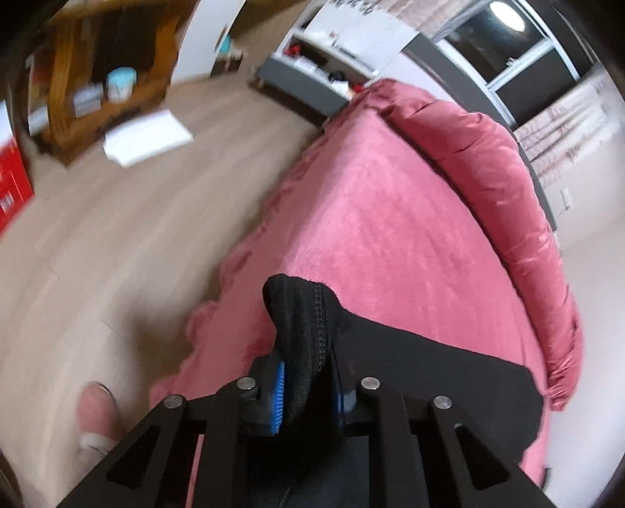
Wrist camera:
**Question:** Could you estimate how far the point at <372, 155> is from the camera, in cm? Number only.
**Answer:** 28.6

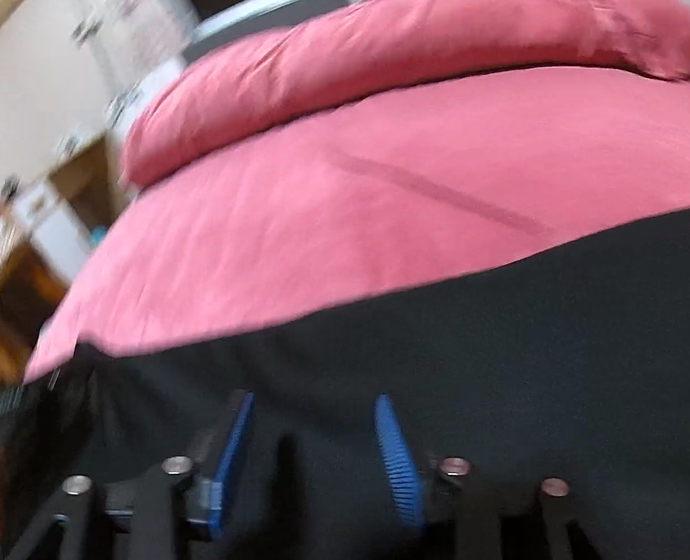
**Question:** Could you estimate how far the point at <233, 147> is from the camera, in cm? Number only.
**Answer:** 63.2

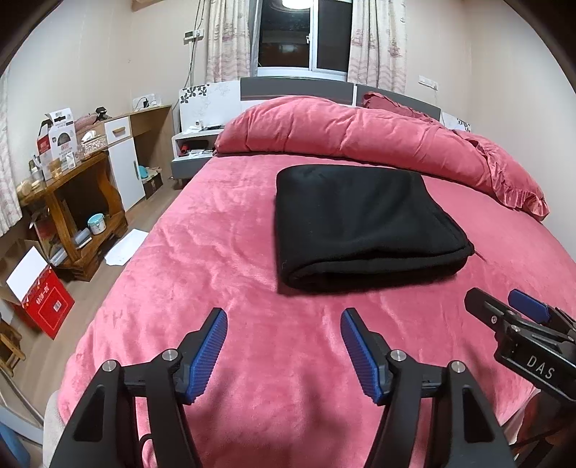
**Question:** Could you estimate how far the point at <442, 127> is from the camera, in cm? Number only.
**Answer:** 68.6

